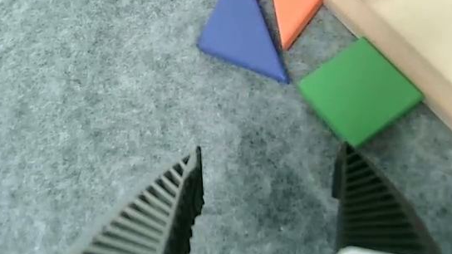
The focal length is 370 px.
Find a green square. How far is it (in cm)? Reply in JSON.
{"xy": [359, 91], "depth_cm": 15.3}
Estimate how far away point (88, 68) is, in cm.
19.3
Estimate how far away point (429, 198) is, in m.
0.144
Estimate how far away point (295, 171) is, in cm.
15.6
